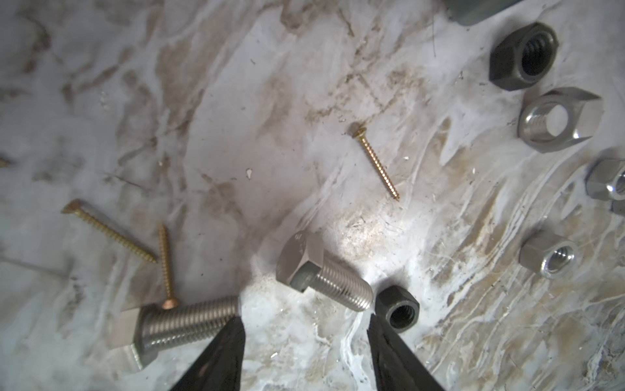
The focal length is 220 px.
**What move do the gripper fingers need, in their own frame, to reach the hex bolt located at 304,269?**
left 0.1 centimetres, up 2.5 centimetres and forward 0.9 centimetres

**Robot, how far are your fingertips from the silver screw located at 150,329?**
6.8 centimetres

